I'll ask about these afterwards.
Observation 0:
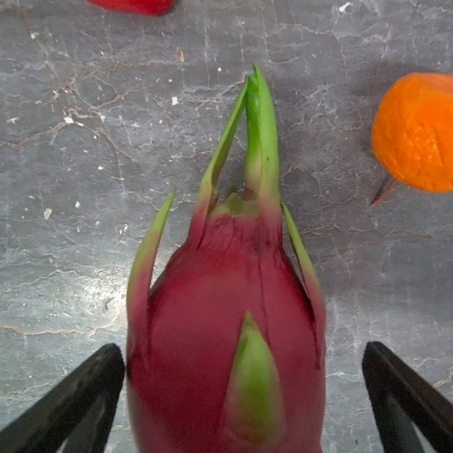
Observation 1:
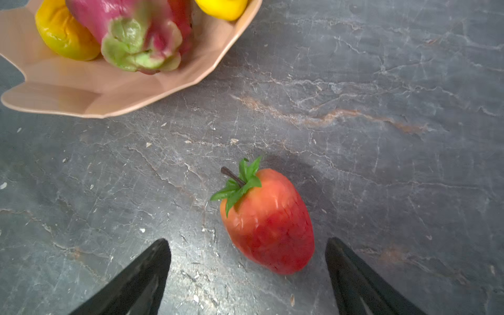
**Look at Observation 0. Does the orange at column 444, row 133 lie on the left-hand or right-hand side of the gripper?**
right

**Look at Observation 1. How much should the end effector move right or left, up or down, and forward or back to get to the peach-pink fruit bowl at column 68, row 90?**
left 15.5 cm, up 6.2 cm and forward 10.1 cm

